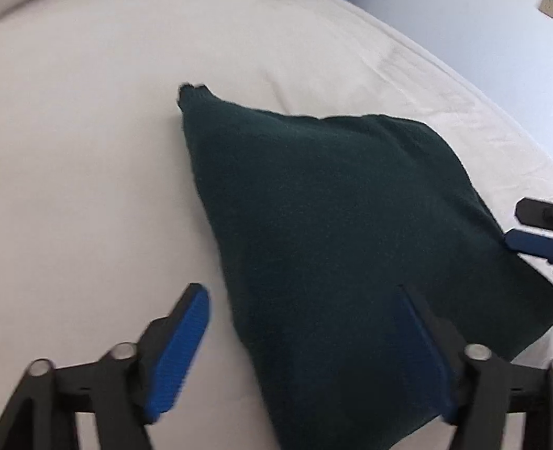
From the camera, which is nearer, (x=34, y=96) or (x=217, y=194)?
(x=217, y=194)

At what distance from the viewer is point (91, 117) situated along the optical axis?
0.279 meters

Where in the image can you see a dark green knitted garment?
[352,258]

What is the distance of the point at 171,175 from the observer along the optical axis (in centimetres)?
24.9

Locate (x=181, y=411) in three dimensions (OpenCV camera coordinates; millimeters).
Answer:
(-52, 100, 145)

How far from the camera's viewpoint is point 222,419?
0.481 ft

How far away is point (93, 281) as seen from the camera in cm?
18.0

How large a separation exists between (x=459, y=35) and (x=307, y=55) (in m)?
1.282

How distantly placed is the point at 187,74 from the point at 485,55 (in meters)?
1.425

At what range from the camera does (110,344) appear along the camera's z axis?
0.518ft

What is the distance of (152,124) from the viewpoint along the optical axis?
11.25 inches

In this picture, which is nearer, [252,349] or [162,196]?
[252,349]

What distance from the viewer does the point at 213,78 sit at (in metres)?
0.360

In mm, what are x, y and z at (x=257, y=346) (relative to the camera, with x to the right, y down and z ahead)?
(-11, 67, 168)

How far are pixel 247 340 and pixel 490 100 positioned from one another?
2.070 feet

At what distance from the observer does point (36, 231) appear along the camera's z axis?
190 millimetres

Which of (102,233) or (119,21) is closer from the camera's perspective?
(102,233)

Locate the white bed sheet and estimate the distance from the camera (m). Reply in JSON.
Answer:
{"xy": [37, 180], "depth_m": 0.217}

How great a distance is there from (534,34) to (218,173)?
4.853 ft
